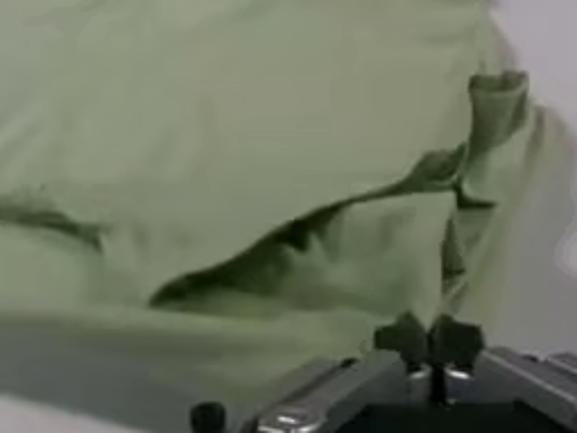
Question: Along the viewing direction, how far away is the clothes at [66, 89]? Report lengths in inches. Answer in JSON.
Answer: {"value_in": 16.9}

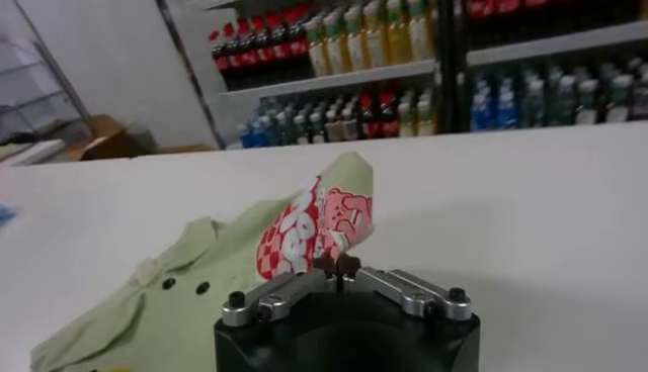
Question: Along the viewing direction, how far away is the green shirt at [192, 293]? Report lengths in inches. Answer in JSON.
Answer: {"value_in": 13.8}

